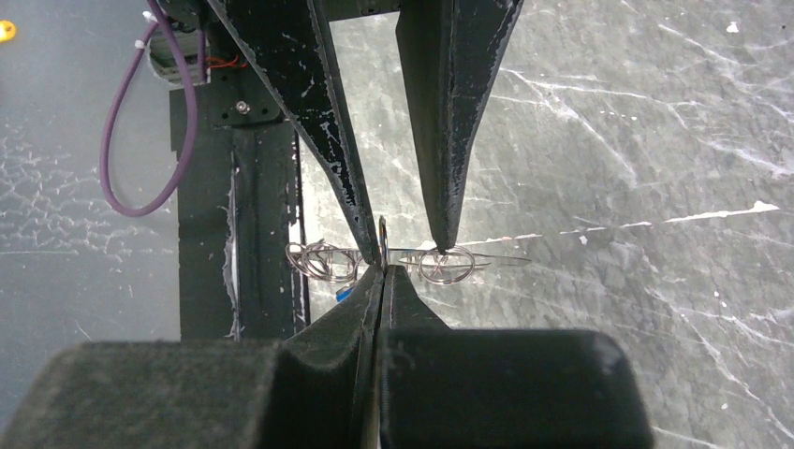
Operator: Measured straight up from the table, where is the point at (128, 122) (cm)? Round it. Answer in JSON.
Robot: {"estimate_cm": 0}
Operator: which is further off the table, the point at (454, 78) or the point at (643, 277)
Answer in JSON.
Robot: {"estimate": "point at (454, 78)"}
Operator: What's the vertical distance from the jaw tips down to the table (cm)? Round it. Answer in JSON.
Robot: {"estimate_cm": 22}
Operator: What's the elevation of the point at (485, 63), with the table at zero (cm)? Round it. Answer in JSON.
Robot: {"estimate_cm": 29}
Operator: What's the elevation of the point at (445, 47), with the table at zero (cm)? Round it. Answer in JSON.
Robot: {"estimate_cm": 29}
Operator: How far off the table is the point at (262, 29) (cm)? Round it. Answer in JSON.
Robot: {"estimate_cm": 30}
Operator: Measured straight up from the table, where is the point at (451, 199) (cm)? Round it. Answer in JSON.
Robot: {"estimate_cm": 26}
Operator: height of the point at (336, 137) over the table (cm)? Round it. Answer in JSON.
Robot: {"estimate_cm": 28}
